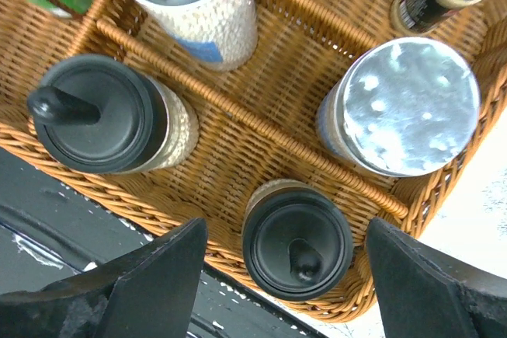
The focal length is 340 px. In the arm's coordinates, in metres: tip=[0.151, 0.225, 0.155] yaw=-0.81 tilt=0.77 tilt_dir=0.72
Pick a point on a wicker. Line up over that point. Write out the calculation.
Wicker: at (323, 40)
Spot straight below the gripper: (283, 213)
Offset right in the image ≈ 0.035 m
Offset up in the image ≈ 0.119 m
Image right, in the arm's axes = (cos(yaw), sin(yaw)) = (cos(-0.81), sin(-0.81)) = (0.689, -0.724)
Image up, in the arm's axes = (-sin(yaw), cos(yaw)) = (0.724, 0.689)
Move = offset right × image right + offset up × image up = 0.035 × (0.689, -0.724) + 0.119 × (0.724, 0.689) = (0.110, 0.057) m
Goal = tip + move = (0.151, 0.225) + (0.110, 0.057) = (0.261, 0.282) m
Length of the move = √(0.110² + 0.057²) = 0.124 m
Lined up to begin with (within 0.02 m)? 0.124 ≥ 0.02, so no
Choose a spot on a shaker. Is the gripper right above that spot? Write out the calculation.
Shaker: at (398, 112)
Spot straight below the gripper: (283, 213)
Offset right in the image ≈ 0.047 m
Offset up in the image ≈ 0.048 m
Image right, in the arm's axes = (cos(yaw), sin(yaw)) = (cos(-0.81), sin(-0.81)) = (0.689, -0.724)
Image up, in the arm's axes = (-sin(yaw), cos(yaw)) = (0.724, 0.689)
Move = offset right × image right + offset up × image up = 0.047 × (0.689, -0.724) + 0.048 × (0.724, 0.689) = (0.067, -0.001) m
Goal = tip + move = (0.151, 0.225) + (0.067, -0.001) = (0.218, 0.224) m
Length of the move = √(0.067² + (-0.001)²) = 0.067 m
Lined up (within 0.02 m)? 0.067 ≥ 0.02, so no
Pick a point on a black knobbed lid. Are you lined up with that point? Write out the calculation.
Black knobbed lid: at (97, 108)
Spot straight below the gripper: (283, 213)
Offset right in the image ≈ -0.092 m
Offset up in the image ≈ 0.054 m
Image right, in the arm's axes = (cos(yaw), sin(yaw)) = (cos(-0.81), sin(-0.81)) = (0.689, -0.724)
Image up, in the arm's axes = (-sin(yaw), cos(yaw)) = (0.724, 0.689)
Move = offset right × image right + offset up × image up = -0.092 × (0.689, -0.724) + 0.054 × (0.724, 0.689) = (-0.024, 0.104) m
Goal = tip + move = (0.151, 0.225) + (-0.024, 0.104) = (0.127, 0.329) m
Length of the move = √((-0.024)² + 0.104²) = 0.107 m
Lined up (within 0.02 m)? 0.107 ≥ 0.02, so no
